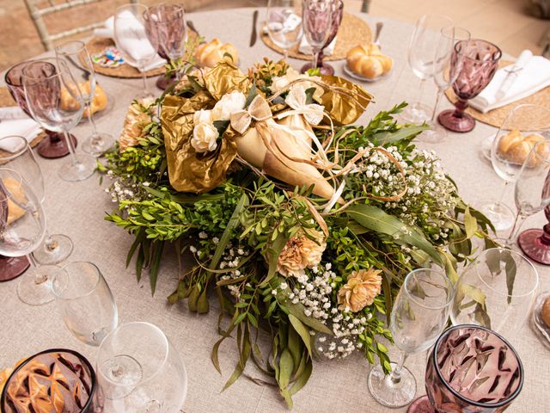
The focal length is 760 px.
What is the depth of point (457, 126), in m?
1.295
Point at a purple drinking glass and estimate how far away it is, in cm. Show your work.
Pixel: (19, 96)
Endpoints: (15, 64), (59, 157)
Size in the image = √((59 - 15)² + (157 - 64)²) = 103 px
Real size ≈ 16.7 cm
Depth = focal length × real size / size in the image = 760 × 16.7 / 103 = 123.2 cm
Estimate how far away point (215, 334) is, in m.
1.008
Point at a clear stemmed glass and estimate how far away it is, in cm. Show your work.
Pixel: (412, 332)
Endpoints: (384, 404), (436, 270)
Size in the image = √((436 - 384)² + (404 - 270)²) = 144 px
Real size ≈ 16.9 cm
Depth = focal length × real size / size in the image = 760 × 16.9 / 144 = 89.2 cm
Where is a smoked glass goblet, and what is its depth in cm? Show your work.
Pixel: (469, 79)
Endpoints: (453, 131), (482, 40)
Size in the image = √((482 - 453)² + (131 - 40)²) = 96 px
Real size ≈ 15.7 cm
Depth = focal length × real size / size in the image = 760 × 15.7 / 96 = 124.3 cm
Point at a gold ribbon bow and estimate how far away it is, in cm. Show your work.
Pixel: (250, 114)
Endpoints: (231, 126), (267, 103)
Size in the image = √((267 - 231)² + (126 - 103)²) = 43 px
Real size ≈ 5.9 cm
Depth = focal length × real size / size in the image = 760 × 5.9 / 43 = 104.3 cm
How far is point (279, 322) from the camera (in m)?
0.991
